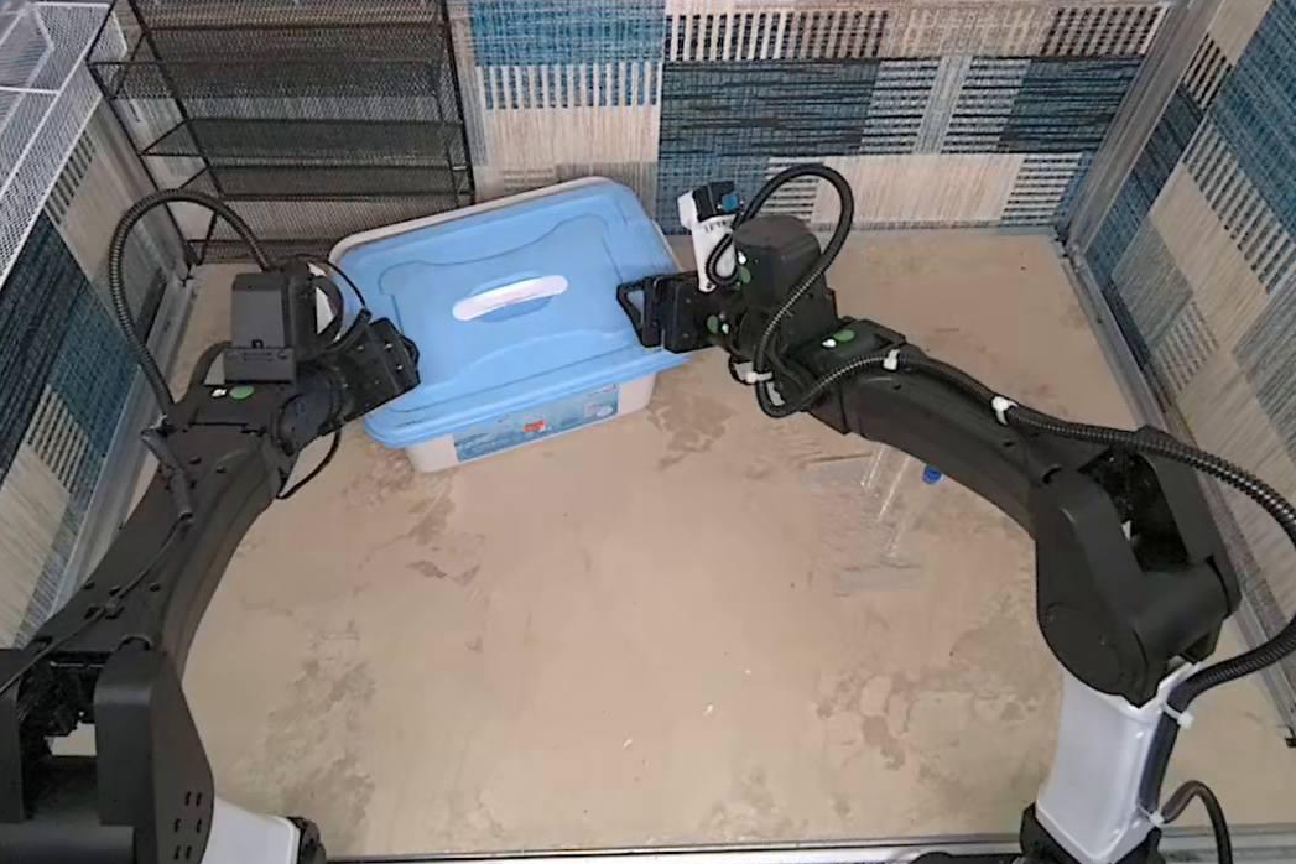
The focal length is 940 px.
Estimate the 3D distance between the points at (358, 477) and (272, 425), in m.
0.42
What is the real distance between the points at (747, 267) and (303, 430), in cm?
35.1
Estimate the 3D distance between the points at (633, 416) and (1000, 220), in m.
0.62
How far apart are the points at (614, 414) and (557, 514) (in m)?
0.13
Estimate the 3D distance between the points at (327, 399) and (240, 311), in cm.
10.0
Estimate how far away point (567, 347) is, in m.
0.88
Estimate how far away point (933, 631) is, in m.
0.90
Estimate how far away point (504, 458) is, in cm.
102.3
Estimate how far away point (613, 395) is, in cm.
100.0
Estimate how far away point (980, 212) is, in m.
1.27
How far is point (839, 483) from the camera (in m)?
0.98
